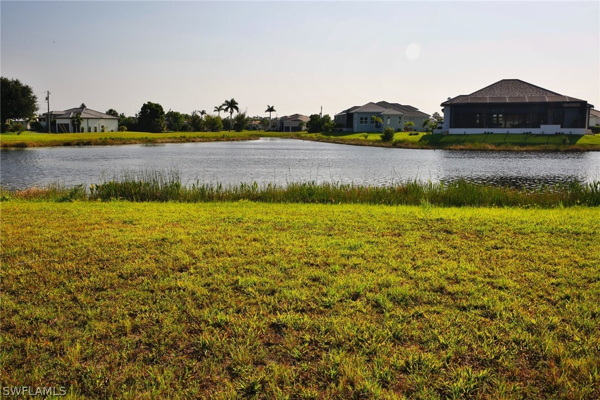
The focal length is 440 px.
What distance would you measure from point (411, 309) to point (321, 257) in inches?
76.5

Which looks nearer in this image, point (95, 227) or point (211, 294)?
point (211, 294)

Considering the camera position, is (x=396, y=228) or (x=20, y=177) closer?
(x=396, y=228)

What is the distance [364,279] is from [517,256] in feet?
8.67

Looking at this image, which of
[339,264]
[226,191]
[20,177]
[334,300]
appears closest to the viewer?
[334,300]

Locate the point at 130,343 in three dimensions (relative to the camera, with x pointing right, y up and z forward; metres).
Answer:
(-1.55, -1.31, 3.98)

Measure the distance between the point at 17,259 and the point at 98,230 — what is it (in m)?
1.82

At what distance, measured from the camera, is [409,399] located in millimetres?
3266

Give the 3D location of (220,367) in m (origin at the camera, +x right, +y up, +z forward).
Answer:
(-0.67, -1.41, 3.67)

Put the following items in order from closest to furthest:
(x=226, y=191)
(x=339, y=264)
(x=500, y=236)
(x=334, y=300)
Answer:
1. (x=334, y=300)
2. (x=339, y=264)
3. (x=500, y=236)
4. (x=226, y=191)

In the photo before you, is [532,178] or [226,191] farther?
[532,178]

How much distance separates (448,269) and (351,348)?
2.44 meters

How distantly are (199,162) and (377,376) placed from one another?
105 feet

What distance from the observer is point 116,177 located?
23156 mm

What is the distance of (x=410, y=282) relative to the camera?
5.34 m

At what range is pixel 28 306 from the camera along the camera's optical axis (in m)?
4.71

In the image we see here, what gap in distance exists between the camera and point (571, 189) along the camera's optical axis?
1366 centimetres

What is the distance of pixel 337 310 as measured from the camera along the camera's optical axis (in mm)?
4594

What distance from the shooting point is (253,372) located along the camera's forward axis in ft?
11.8

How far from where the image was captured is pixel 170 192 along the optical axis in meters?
14.2

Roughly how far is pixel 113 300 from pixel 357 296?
8.97 feet

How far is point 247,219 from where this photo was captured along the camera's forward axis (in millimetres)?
9203

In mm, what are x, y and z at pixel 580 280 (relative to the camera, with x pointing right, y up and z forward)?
(3473, -994, 5383)
